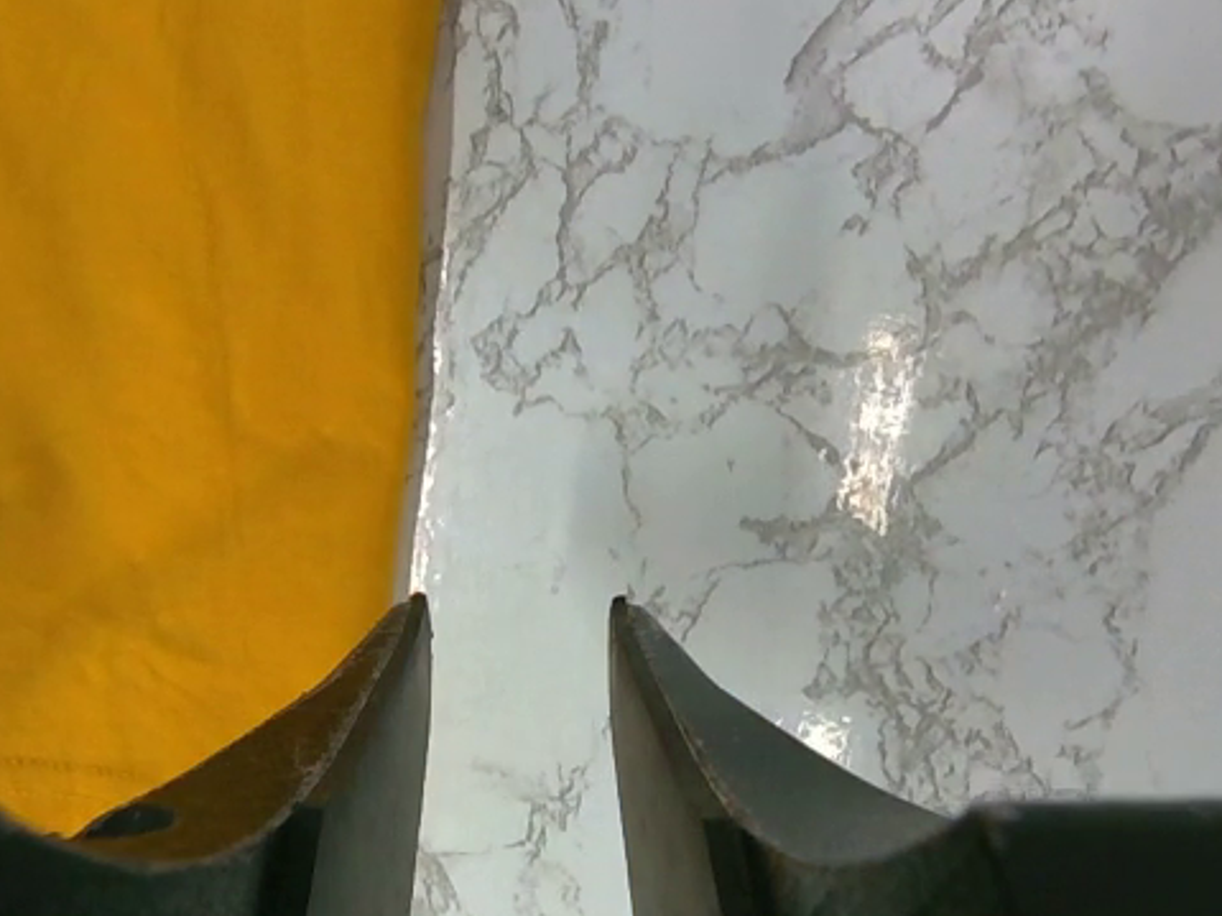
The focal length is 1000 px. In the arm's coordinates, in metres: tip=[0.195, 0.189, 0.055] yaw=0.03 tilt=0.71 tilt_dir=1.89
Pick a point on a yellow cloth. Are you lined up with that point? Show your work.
Yellow cloth: at (72, 133)
Going straight down, the gripper lands at: (575, 552)
Offset right in the image ≈ -0.096 m
Offset up in the image ≈ 0.080 m
Image right, in the arm's axes = (cos(yaw), sin(yaw)) = (cos(0.03), sin(0.03)) = (1.000, 0.030)
Image up, in the arm's axes = (-sin(yaw), cos(yaw)) = (-0.030, 1.000)
Move = offset right * image right + offset up * image up = -0.096 * (1.000, 0.030) + 0.080 * (-0.030, 1.000) = (-0.098, 0.077) m
Goal = tip + move = (0.195, 0.189) + (-0.098, 0.077) = (0.097, 0.266) m
Length of the move = sqrt((-0.098)^2 + 0.077^2) = 0.125 m
Lined up (within 0.02 m)? 0.125 >= 0.02, so no
